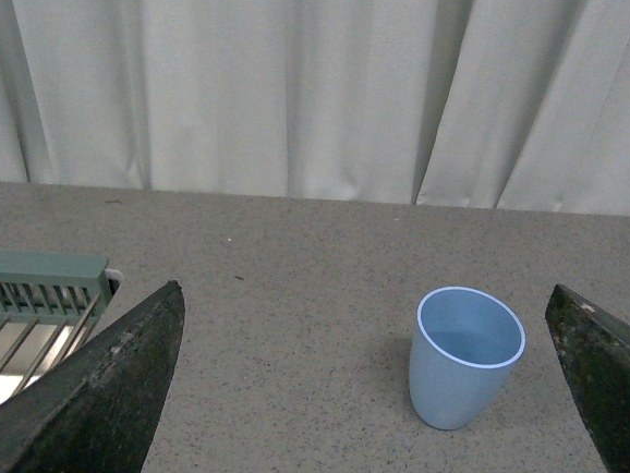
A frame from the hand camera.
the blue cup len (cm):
11
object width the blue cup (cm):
7
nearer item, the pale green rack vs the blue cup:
blue cup
